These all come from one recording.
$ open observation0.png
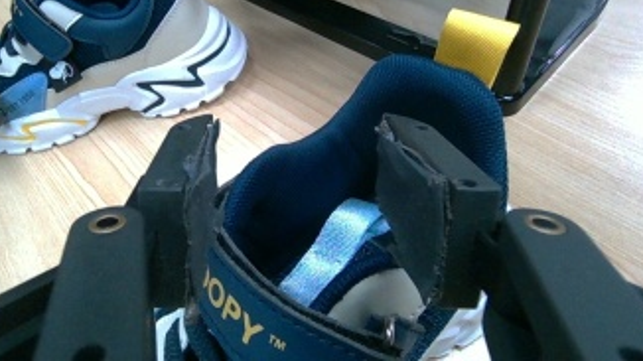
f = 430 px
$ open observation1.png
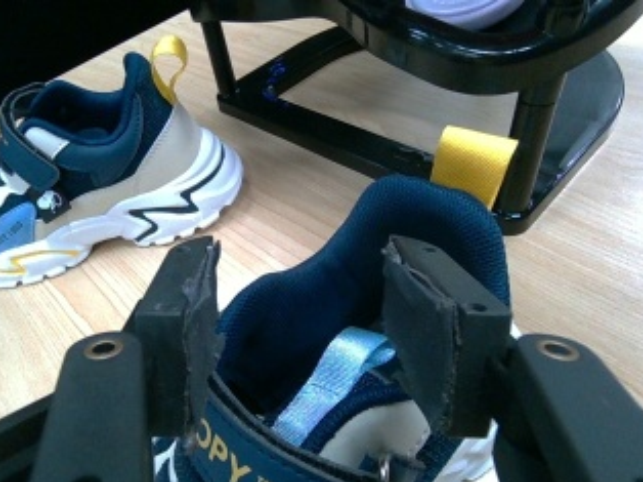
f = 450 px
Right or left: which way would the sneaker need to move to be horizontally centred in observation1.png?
Right

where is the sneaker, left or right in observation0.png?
Left

